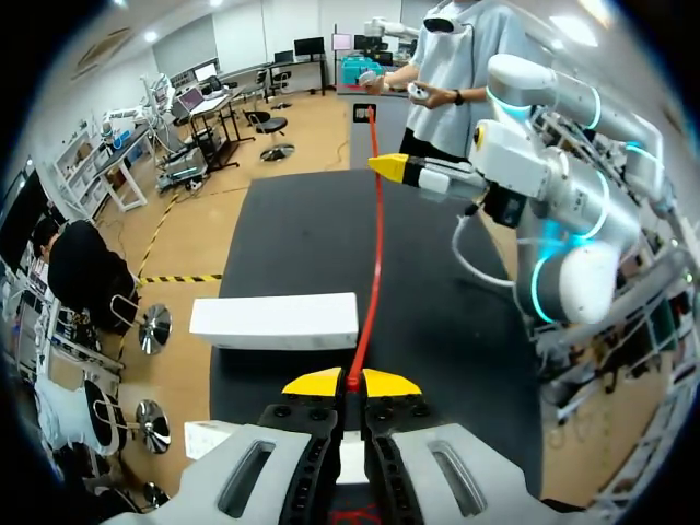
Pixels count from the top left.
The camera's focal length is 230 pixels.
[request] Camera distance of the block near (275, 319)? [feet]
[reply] Approximately 1.0 ft.
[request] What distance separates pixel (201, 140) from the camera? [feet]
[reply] Its depth is about 5.5 ft.
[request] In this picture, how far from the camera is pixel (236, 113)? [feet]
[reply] Pixel (236, 113) sits about 9.8 ft away.
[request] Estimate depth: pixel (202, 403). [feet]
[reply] Looks like 3.1 ft.
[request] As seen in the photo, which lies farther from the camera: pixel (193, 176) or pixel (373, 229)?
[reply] It's pixel (193, 176).
